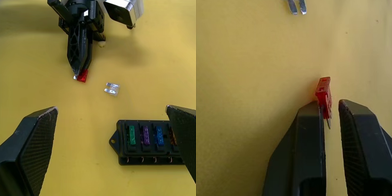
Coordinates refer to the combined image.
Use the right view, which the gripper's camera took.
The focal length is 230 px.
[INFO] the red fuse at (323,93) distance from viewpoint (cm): 10
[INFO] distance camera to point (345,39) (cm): 15
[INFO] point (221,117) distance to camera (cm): 7
